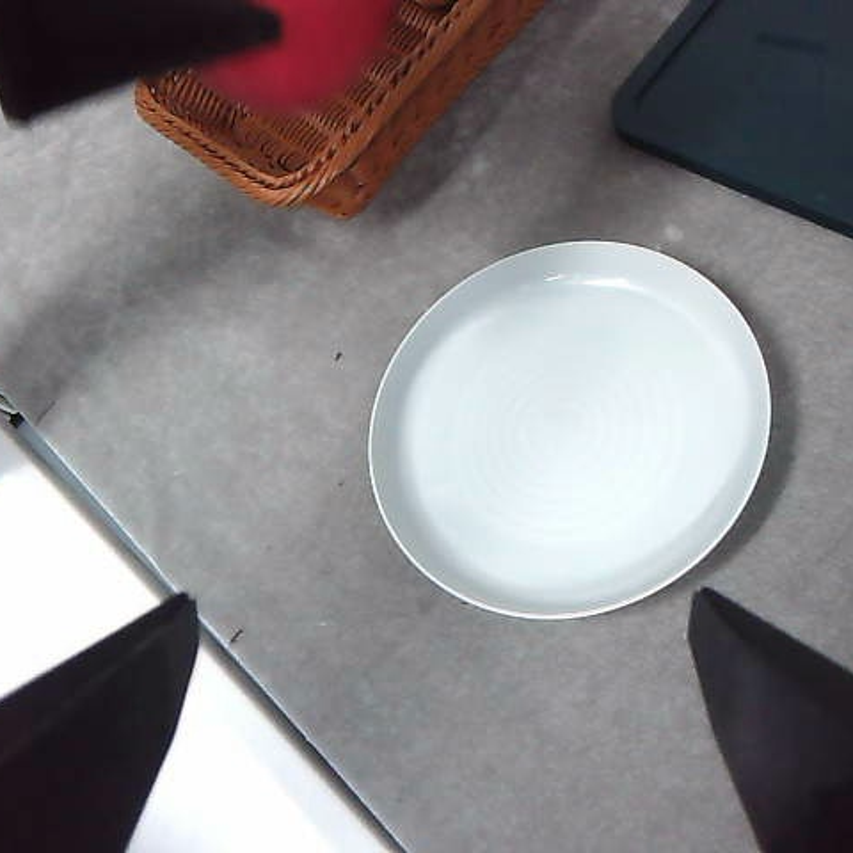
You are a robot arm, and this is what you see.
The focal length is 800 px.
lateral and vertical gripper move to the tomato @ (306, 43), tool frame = 5 centimetres to the left, 9 centimetres up
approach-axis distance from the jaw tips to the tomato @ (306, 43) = 19 centimetres
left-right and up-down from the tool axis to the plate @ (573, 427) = 6 centimetres to the right, 7 centimetres down
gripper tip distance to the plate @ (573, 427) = 26 centimetres
